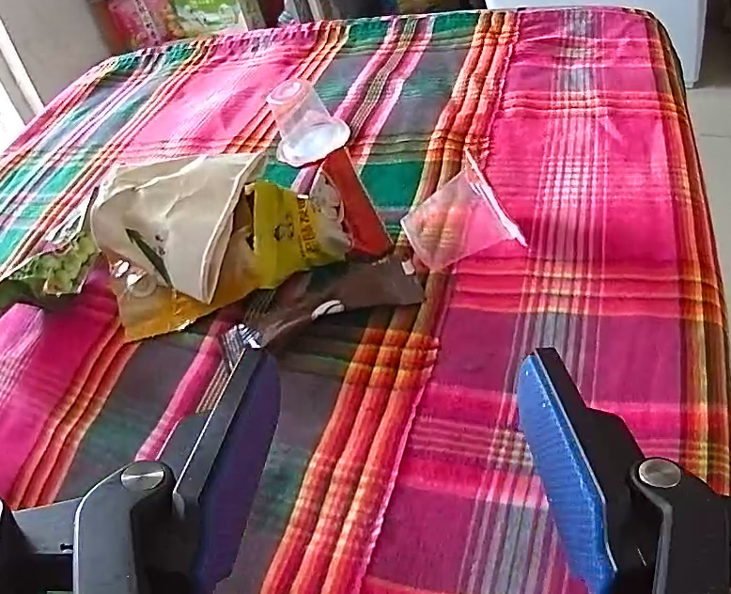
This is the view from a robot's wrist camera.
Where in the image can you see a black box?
There isn't a black box in this view.
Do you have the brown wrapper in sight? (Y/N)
Y
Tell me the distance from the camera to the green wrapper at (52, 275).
Roughly 29.1 cm
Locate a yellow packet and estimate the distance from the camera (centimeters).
(296, 233), 26.7 cm
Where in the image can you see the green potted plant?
The camera can't see the green potted plant from here.
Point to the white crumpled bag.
(174, 219)
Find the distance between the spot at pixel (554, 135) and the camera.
Roughly 29.3 cm
